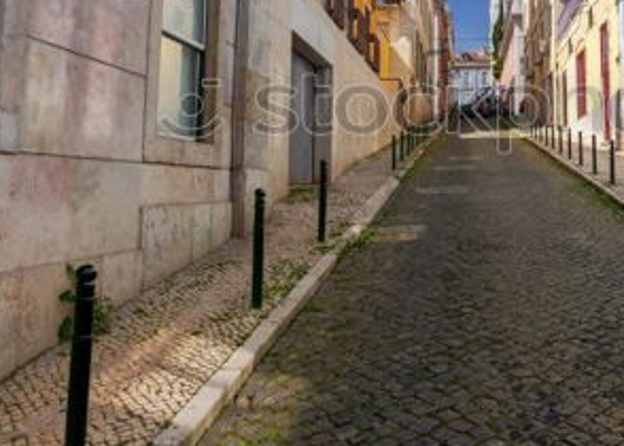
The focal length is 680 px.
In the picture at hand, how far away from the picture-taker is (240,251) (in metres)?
8.22

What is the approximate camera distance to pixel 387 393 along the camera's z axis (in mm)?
4348

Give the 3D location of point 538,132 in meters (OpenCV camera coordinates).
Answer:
(10.26, -4.05, 29.44)

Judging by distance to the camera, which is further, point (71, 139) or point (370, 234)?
point (370, 234)

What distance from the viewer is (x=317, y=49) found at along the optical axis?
44.5 ft

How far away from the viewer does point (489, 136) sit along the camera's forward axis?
30372mm

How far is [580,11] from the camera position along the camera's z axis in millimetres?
24705

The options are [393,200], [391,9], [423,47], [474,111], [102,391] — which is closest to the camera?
[102,391]

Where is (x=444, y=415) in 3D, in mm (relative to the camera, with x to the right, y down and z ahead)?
(771, 1067, 3972)

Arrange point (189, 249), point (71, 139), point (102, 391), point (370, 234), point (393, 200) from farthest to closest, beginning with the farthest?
point (393, 200)
point (370, 234)
point (189, 249)
point (71, 139)
point (102, 391)

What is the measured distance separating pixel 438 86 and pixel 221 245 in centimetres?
4621

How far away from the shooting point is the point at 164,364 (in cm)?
492

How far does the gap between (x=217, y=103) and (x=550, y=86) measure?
1162 inches

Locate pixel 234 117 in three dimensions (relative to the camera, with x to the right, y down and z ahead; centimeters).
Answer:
(-91, -134, 877)

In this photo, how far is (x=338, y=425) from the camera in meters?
4.00

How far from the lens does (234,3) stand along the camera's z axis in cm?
859

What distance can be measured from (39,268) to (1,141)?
0.92 metres

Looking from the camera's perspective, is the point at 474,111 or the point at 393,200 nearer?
the point at 393,200

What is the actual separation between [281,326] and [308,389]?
4.04 ft

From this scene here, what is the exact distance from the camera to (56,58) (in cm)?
515

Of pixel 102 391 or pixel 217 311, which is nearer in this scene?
pixel 102 391

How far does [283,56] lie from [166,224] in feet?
17.1

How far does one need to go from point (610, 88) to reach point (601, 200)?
34.5ft
